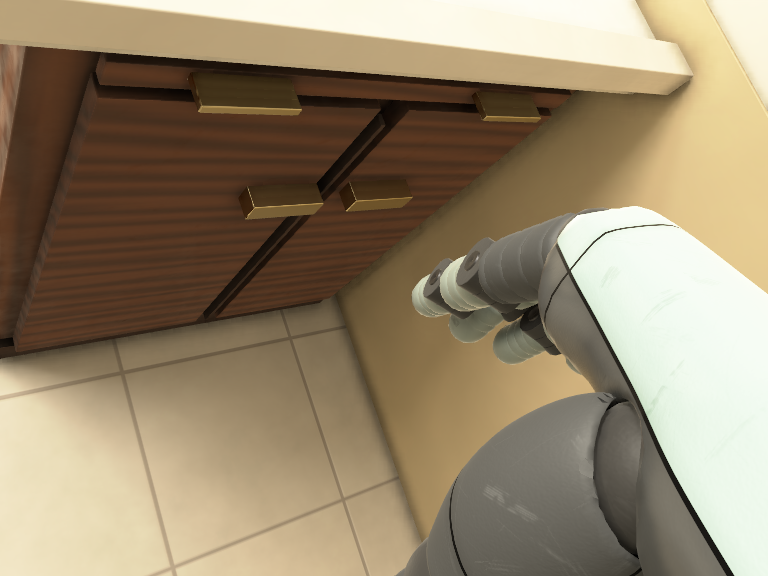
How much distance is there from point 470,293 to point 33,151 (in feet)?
1.94

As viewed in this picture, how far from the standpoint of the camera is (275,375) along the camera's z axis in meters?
1.36

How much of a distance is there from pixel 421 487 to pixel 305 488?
24.0cm

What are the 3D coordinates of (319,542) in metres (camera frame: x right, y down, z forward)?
(-0.124, 0.488, 1.272)

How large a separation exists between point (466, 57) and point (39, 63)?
1.169 feet

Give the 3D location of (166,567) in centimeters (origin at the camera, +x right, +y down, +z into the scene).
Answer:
(-36.6, 47.0, 111.5)

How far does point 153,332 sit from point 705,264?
125.6 cm

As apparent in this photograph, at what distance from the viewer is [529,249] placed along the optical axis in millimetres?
153

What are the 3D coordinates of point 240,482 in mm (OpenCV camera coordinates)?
(-268, 363, 1237)

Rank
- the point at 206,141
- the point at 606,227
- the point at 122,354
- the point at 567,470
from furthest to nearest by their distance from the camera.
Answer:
the point at 122,354 → the point at 206,141 → the point at 606,227 → the point at 567,470

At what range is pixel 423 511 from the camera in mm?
1369

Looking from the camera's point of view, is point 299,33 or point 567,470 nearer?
point 567,470

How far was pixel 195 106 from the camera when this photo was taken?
607 mm

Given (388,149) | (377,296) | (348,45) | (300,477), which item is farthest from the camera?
(377,296)

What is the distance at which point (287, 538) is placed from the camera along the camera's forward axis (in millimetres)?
1243

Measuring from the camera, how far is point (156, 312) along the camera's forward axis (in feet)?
3.65

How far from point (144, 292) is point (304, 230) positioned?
0.26m

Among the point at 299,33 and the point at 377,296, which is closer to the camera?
the point at 299,33

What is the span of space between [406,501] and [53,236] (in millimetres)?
937

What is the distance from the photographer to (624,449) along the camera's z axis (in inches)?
3.60

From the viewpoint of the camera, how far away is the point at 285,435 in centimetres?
132.2

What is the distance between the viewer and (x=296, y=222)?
935mm

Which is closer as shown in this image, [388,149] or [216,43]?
[216,43]
